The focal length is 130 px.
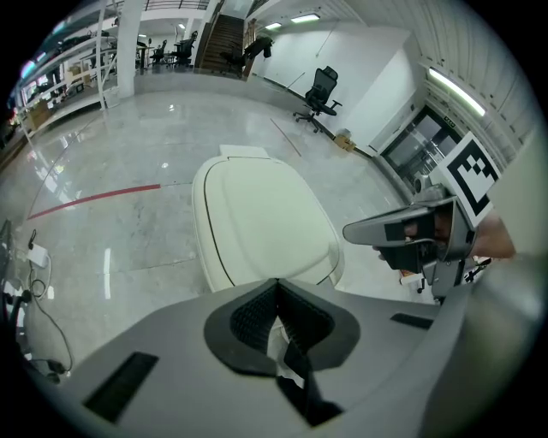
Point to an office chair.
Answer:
[320, 91]

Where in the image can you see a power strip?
(35, 257)

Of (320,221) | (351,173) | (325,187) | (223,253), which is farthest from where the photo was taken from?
(351,173)

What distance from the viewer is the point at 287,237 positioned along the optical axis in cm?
16.5

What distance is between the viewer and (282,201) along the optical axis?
0.192 m

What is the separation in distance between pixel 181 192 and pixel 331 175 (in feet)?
4.363

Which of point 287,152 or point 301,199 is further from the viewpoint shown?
point 287,152

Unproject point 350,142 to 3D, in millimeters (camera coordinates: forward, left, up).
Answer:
(2182, -1560, 1543)

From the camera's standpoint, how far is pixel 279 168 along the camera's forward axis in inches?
8.99

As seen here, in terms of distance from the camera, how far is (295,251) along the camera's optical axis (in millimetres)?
159

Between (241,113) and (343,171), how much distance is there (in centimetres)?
150.2

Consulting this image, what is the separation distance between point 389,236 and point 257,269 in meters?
0.142

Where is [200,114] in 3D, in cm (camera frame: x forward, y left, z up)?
(100.5, 75.2, 106.9)

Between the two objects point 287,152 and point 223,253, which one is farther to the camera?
point 287,152

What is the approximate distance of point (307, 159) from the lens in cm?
123.5

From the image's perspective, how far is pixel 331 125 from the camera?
2.130 m

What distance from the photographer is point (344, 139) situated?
6.847 feet

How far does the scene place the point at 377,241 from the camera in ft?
0.374

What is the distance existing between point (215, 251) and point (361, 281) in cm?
98.3
